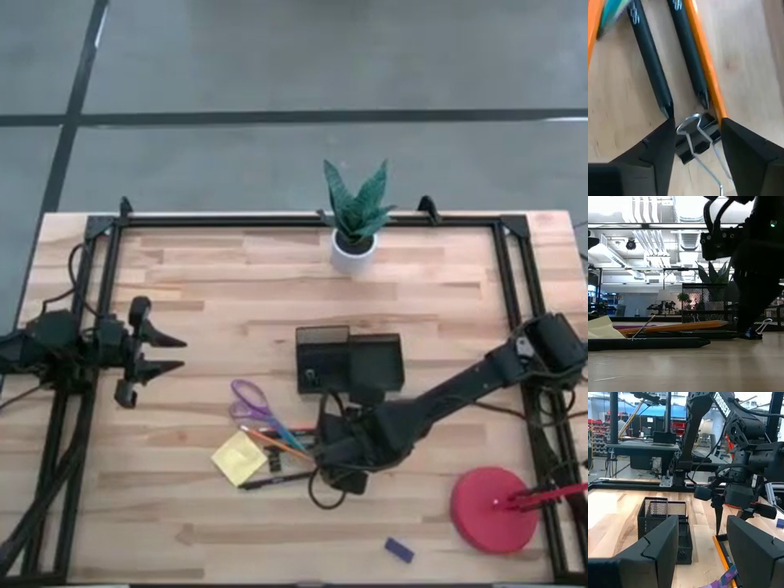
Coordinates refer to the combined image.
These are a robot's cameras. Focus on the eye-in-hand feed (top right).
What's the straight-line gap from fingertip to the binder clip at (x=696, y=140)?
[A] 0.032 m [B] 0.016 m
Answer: [B] 0.016 m
